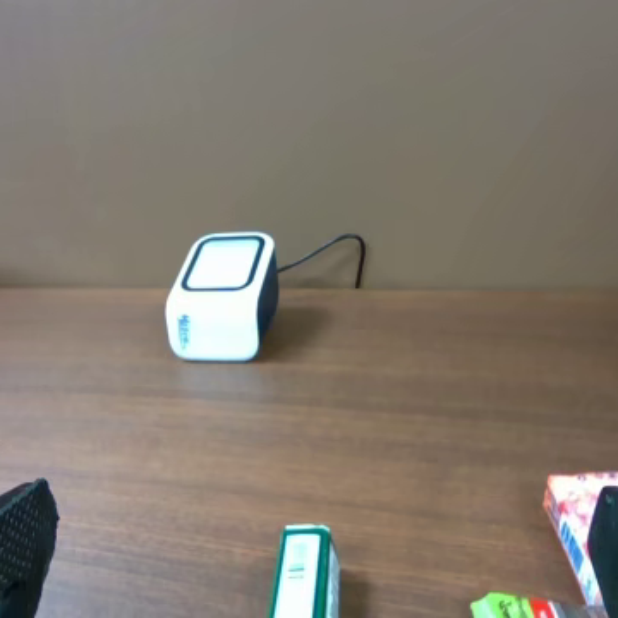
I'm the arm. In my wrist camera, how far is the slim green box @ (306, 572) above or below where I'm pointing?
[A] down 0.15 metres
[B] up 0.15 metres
A
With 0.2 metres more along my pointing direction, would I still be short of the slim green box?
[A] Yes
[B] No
B
